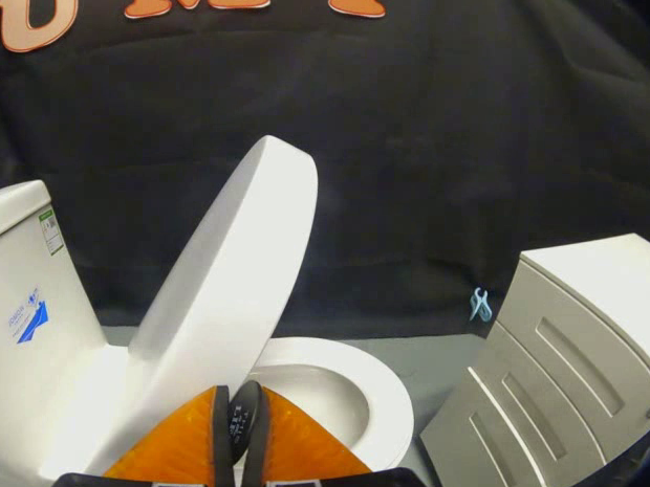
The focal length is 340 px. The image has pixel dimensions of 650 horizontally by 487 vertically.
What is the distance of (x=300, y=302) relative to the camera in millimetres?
1146

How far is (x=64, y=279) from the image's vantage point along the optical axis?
0.37 metres

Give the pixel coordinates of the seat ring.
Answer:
(384, 398)

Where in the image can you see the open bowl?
(326,398)

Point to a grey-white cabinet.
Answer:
[562, 377]

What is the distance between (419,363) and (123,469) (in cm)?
102.7

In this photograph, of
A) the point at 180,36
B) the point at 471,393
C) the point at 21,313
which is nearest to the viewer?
the point at 21,313

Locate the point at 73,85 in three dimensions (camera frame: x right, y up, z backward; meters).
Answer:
(-0.676, 0.548, -0.690)

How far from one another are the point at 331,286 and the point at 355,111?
63.5 centimetres

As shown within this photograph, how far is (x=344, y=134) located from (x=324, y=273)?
19.72 inches

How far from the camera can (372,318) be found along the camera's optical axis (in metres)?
1.23

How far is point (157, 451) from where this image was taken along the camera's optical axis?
0.256 ft

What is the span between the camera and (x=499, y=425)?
0.45m

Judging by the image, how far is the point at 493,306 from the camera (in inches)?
52.71

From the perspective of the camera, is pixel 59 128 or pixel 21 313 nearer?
pixel 21 313

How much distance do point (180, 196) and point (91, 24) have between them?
0.69 meters

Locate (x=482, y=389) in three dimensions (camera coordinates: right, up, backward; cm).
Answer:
(30.9, -29.0, -53.1)

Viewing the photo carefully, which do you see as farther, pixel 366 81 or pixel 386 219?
pixel 386 219

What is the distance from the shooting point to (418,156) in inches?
39.47

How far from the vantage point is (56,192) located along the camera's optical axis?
824mm
